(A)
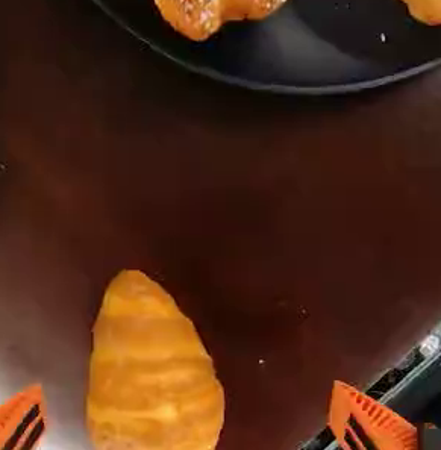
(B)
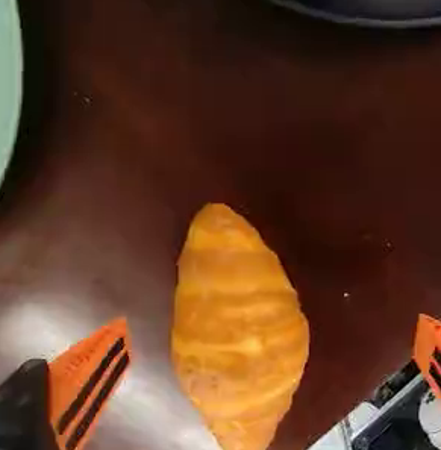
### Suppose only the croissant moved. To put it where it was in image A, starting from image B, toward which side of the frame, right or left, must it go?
Left.

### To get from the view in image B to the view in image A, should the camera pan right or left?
Right.

